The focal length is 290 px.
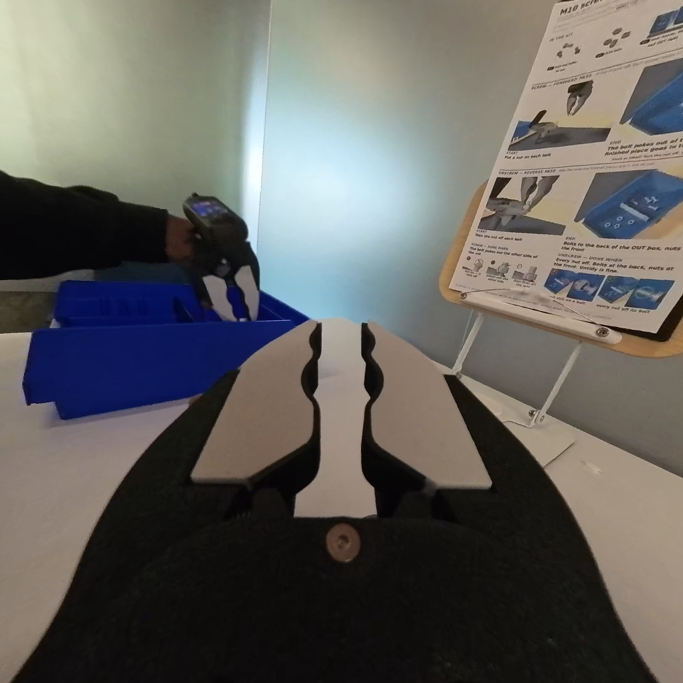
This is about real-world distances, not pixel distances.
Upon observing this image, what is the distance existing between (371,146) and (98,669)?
0.900 metres

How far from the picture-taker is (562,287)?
15.48 inches

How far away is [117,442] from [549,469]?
0.465m

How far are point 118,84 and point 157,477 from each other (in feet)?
4.606

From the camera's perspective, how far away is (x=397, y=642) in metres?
0.039

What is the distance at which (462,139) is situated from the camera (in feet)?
1.828

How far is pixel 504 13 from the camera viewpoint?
1.589ft

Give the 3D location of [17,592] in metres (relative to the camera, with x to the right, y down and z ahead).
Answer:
(-0.180, 0.140, 0.159)

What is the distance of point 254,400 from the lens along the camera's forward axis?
81mm

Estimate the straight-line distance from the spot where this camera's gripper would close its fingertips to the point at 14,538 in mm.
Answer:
253

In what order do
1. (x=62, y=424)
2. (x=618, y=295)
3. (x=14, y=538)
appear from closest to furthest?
(x=14, y=538)
(x=62, y=424)
(x=618, y=295)

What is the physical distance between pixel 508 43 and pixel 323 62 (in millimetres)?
607

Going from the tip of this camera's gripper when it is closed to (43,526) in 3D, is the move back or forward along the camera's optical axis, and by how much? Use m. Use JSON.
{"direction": "forward", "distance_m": 0.050}

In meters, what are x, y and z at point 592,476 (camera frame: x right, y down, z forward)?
(0.295, 0.159, 0.337)

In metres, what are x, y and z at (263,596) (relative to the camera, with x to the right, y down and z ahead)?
(-0.012, 0.038, 0.043)

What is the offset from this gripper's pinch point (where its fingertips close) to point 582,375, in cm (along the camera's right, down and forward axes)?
(37.5, 6.3, 30.2)

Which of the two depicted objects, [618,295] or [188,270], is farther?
[188,270]

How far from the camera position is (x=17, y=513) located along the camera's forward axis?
197 mm

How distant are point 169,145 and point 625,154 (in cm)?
131.5

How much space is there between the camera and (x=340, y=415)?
1.224ft

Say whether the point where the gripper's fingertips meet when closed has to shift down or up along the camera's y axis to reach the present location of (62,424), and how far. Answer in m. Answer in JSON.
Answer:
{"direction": "down", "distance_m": 0.092}

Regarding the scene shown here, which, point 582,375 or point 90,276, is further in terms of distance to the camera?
point 90,276

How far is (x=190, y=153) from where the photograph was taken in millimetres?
1112

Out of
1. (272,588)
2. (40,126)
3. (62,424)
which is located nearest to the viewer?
(272,588)

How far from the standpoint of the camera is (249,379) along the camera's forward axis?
88 mm

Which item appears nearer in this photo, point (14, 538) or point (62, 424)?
point (14, 538)

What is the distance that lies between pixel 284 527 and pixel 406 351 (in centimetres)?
6.7
